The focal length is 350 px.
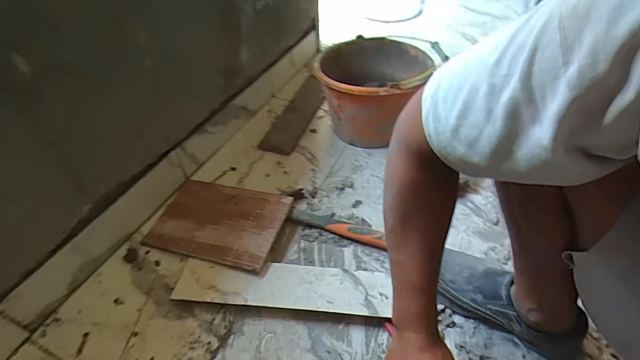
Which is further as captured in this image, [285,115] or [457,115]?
[285,115]

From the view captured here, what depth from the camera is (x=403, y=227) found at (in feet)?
1.286

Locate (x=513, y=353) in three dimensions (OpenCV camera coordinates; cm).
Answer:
(31.4, 28.1, 56.2)

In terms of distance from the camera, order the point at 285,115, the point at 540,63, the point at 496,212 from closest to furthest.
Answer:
the point at 540,63, the point at 496,212, the point at 285,115

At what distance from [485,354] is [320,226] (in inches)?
14.36

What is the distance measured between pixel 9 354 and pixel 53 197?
10.55 inches

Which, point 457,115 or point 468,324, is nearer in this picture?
point 457,115

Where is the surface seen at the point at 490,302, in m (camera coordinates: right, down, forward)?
(0.272, 0.195, 0.552)

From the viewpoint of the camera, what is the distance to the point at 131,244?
716 mm

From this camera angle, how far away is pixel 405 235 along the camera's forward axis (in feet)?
1.288

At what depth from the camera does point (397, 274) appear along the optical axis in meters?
0.406

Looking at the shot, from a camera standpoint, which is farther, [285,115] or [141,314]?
[285,115]

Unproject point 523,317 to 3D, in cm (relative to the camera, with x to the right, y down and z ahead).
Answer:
(30.8, 20.8, 52.3)

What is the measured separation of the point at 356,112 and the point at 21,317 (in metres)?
0.748

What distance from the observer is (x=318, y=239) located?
71.2 centimetres

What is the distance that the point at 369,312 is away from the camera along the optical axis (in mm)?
583

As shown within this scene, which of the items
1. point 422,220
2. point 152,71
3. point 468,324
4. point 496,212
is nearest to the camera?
point 422,220

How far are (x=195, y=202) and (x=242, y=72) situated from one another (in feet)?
1.571

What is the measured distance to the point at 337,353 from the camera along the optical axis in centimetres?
56.3

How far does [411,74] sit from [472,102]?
2.595 feet

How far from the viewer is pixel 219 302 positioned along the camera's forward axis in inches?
23.66

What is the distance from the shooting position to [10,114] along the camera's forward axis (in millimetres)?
463

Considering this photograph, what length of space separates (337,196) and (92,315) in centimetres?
52.4
